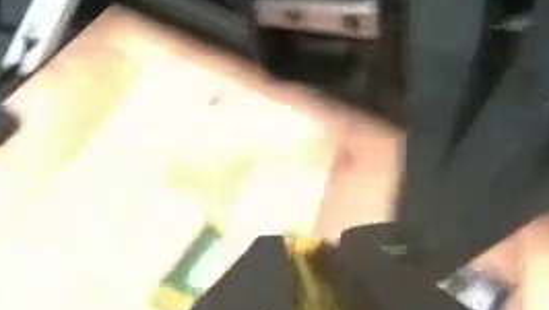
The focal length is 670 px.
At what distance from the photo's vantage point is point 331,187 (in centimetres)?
42.7

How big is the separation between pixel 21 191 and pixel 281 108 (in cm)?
19.0

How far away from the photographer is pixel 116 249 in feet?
1.119

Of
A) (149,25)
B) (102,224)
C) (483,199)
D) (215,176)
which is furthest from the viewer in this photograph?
(149,25)

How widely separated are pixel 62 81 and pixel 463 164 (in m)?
0.335

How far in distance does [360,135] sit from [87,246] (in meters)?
0.216

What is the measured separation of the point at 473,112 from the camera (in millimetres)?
148

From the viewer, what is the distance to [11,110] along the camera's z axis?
37.6 centimetres

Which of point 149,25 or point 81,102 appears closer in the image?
point 81,102

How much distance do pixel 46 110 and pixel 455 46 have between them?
11.70 inches

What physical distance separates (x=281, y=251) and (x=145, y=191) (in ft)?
0.939

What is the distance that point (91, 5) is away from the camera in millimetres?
483

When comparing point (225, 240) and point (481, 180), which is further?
point (225, 240)

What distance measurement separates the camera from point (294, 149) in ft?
1.449

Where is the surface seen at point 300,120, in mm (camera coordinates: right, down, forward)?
(17, -24, 466)

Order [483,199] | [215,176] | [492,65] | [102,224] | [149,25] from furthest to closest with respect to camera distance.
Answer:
[149,25] > [215,176] > [102,224] > [492,65] > [483,199]

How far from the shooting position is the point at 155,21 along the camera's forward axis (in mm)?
499

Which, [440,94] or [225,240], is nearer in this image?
[440,94]

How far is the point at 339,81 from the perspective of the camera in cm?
23.2

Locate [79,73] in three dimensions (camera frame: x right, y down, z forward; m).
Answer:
(-0.126, -0.053, 0.430)

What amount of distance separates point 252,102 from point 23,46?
0.154 m

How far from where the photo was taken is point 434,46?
0.159 metres

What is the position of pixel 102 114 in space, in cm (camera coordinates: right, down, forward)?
(-10.6, -2.5, 40.9)
